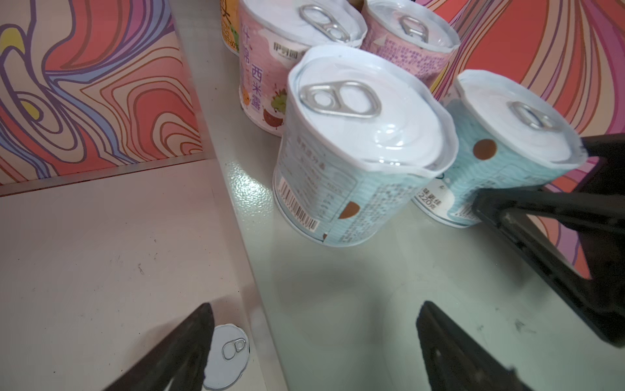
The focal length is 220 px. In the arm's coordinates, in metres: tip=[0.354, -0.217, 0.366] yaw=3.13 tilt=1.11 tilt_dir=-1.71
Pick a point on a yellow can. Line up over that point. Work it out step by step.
Yellow can: pixel (231, 36)
Going straight down, the gripper lands at: (308, 320)
Gap right in the image ≈ -0.072 m
Gap up in the image ≈ 0.191 m
Image right, in the arm's axes = (cos(yaw), sin(yaw)) = (cos(3.13), sin(3.13)) = (-1.000, 0.012)
Image up, in the arm's axes = (-sin(yaw), cos(yaw)) = (-0.012, -1.000)
Move = gap right × image right + gap up × image up = -0.072 × (-1.000, 0.012) + 0.191 × (-0.012, -1.000) = (0.070, -0.192) m
Goal = tip + move = (0.354, -0.217) + (0.070, -0.192) = (0.424, -0.409) m
Distance to move = √(0.070² + (-0.192)²) = 0.204 m
Lined up before moving (within 0.02 m)? 0.204 ≥ 0.02, so no
